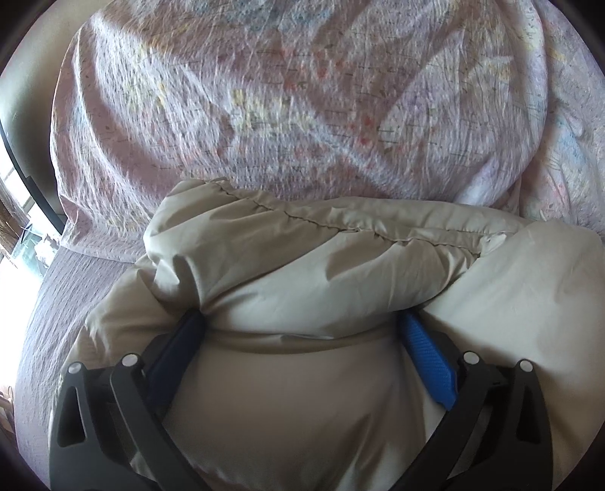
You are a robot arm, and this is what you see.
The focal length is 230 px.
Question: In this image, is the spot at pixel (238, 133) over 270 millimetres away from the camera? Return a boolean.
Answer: False

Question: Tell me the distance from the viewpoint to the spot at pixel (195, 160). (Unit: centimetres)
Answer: Looks like 13.8 centimetres.

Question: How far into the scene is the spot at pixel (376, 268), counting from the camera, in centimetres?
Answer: 9.8 centimetres.

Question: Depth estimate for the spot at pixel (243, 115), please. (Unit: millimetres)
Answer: Estimated at 109 millimetres.

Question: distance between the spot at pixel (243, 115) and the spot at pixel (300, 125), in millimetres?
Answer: Around 32 millimetres, point to point.

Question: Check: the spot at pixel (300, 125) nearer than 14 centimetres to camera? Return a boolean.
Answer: True

